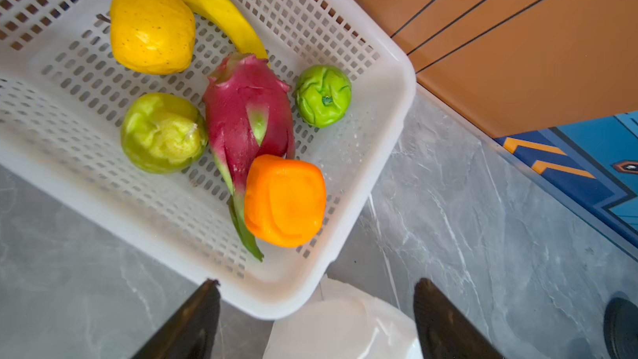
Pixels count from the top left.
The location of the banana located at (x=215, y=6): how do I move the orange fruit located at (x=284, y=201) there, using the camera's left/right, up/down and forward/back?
Left 8.3 centimetres, up 18.0 centimetres, forward 7.6 centimetres.
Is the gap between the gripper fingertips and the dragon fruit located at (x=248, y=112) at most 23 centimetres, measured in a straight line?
Yes.
